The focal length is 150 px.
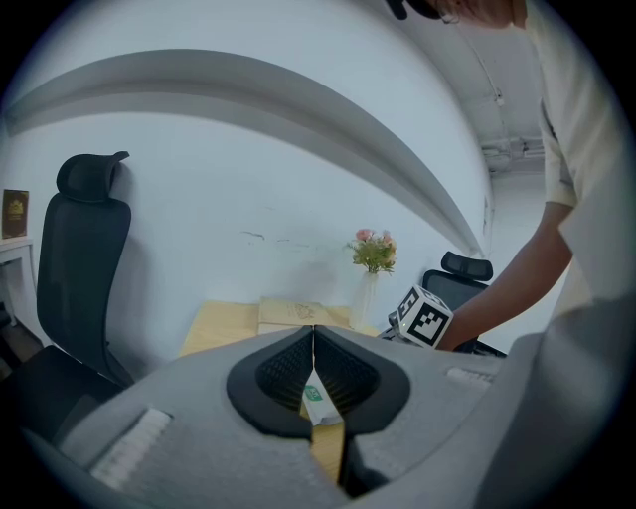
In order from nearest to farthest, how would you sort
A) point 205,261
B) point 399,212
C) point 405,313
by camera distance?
point 405,313 < point 205,261 < point 399,212

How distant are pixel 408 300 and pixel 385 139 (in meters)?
0.614

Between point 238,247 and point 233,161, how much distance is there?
281 millimetres

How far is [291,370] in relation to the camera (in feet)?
0.232

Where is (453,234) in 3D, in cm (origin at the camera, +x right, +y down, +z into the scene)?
(136.1, -17.5, 116.7)

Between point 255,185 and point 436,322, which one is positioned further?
point 255,185

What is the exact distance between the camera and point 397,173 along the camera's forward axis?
27.37 inches

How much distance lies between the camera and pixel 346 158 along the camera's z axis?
0.559m

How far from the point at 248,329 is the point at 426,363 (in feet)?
1.431

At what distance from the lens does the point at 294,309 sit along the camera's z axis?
46.8 centimetres

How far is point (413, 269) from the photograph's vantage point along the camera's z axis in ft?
2.984

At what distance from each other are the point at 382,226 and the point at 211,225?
28.53 inches

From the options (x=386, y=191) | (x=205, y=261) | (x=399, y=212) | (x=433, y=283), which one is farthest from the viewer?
(x=433, y=283)

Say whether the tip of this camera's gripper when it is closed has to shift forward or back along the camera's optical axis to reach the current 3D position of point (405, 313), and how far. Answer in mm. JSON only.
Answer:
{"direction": "forward", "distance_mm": 99}

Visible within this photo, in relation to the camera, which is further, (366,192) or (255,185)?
(366,192)

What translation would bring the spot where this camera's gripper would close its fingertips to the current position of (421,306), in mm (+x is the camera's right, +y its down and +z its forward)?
(147, 27, 75)

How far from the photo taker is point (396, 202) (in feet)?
2.370

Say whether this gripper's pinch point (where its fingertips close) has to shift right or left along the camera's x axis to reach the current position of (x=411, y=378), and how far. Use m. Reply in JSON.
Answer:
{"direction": "right", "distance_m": 0.031}

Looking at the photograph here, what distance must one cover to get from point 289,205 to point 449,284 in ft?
3.693

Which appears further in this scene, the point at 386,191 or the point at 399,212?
the point at 399,212

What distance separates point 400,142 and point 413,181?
0.338m

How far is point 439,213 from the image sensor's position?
3.172 feet

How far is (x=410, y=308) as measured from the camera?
0.202 m

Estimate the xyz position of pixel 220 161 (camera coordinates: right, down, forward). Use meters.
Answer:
(-0.303, -0.287, 0.386)

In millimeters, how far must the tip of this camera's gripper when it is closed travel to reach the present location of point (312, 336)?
18

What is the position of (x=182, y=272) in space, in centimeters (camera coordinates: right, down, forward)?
(-43.7, 6.9, 39.4)

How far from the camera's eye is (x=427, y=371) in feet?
0.141
